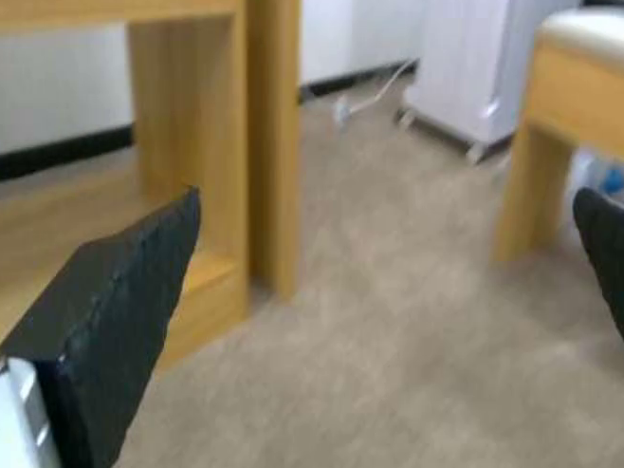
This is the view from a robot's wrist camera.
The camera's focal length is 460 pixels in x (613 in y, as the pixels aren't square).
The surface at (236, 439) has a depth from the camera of 63 cm.
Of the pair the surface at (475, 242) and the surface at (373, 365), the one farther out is the surface at (475, 242).
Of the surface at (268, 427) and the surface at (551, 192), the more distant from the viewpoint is the surface at (551, 192).
